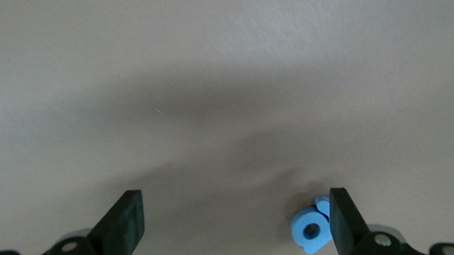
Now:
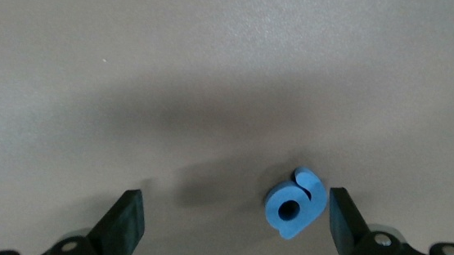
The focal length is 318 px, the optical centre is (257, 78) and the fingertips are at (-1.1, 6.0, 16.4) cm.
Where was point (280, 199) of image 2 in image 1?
[304, 222]
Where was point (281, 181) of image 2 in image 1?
[304, 206]
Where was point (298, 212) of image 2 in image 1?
[318, 233]
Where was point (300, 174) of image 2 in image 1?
[321, 202]
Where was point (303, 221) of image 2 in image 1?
[322, 240]
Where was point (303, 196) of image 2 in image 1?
[323, 219]
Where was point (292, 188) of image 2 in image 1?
[314, 213]
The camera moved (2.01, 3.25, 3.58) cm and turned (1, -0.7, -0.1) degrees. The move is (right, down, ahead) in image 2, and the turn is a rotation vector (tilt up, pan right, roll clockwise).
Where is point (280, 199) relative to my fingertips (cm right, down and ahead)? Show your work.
Same point in image 1: (304, 222)
Lens distortion: small
With the camera's turn undone = (304, 222) rotated by (-1, 0.7, 0.1) degrees = (308, 229)
Disparity in y = 229 − 199 = 30 px
Pixels from centre = 229 − 78 = 151 px
Depth = (focal length × move down − pixels from centre × move ahead) / disparity = (318 × 3.25 − 151 × 3.58) / 30 = (1033.5 − 540.58) / 30 = 492.92 / 30 = 16.4 cm
Right of the camera = (x − centre x) × depth / focal length = (280 − 257) × 16.4 / 318 = 1.2 cm
Down from the camera = (y − centre y) × depth / focal length = (199 − 78) × 16.4 / 318 = 6.2 cm
Offset = (right, down, depth) − fingertips = (1.2, 6.2, 16.4) − (-1.1, 6.0, 16.4) = (2.3, 0.2, 0.0) cm
Is that point where the fingertips would close? maybe
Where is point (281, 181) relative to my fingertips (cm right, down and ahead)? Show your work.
Same point in image 1: (304, 206)
Lens distortion: small
With the camera's turn undone = (304, 206) rotated by (-1, 0.7, 0.1) degrees = (308, 213)
Disparity in y = 213 − 181 = 32 px
Pixels from centre = 213 − 78 = 135 px
Depth = (focal length × move down − pixels from centre × move ahead) / disparity = (318 × 3.25 − 135 × 3.58) / 32 = (1033.5 − 483.3) / 32 = 550.2 / 32 = 17.2 cm
Right of the camera = (x − centre x) × depth / focal length = (281 − 257) × 17.2 / 318 = 1.3 cm
Down from the camera = (y − centre y) × depth / focal length = (181 − 78) × 17.2 / 318 = 5.6 cm
Offset = (right, down, depth) − fingertips = (1.3, 5.6, 17.2) − (-1.1, 6.0, 16.4) = (2.4, -0.4, 0.8) cm
Is that point where the fingertips would close? maybe
